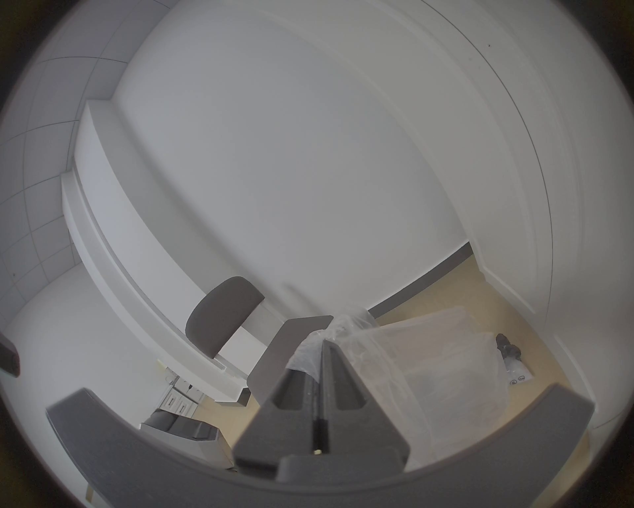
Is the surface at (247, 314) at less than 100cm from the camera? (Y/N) Y
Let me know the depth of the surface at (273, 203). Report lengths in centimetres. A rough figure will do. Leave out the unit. 80
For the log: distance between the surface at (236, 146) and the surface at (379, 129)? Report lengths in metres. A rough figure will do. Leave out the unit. 0.66
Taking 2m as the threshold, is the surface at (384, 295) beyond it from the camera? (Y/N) N
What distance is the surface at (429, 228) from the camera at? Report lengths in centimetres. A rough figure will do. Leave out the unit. 74
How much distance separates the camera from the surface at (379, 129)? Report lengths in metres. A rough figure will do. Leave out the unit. 0.60
